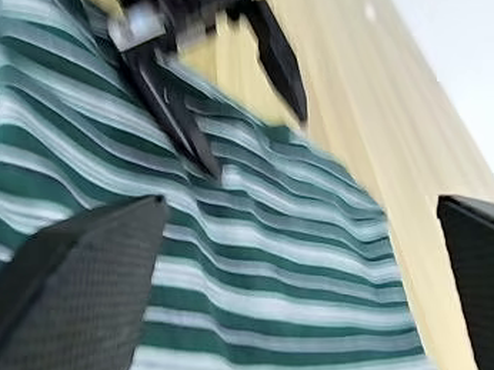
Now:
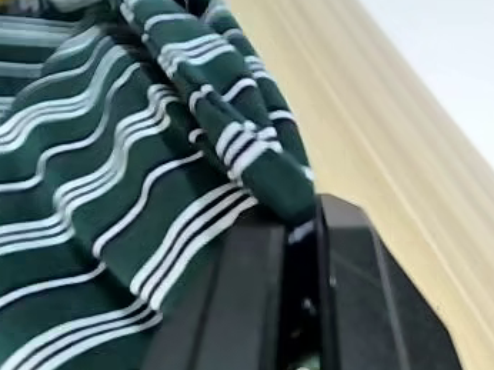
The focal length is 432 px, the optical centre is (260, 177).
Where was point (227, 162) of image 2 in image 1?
moved
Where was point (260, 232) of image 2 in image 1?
on the gripper
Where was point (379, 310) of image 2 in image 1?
on the gripper
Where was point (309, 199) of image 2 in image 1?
on the gripper
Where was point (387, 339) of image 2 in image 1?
on the gripper
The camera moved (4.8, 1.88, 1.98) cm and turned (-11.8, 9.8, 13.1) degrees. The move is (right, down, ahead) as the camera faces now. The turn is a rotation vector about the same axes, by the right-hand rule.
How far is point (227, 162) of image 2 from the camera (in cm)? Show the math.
In image 1: it moved, so can't triangulate
Estimated depth ≈ 8.8 cm
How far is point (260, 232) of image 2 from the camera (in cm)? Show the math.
In image 1: it moves with the camera, so can't triangulate
Estimated depth ≈ 7.5 cm
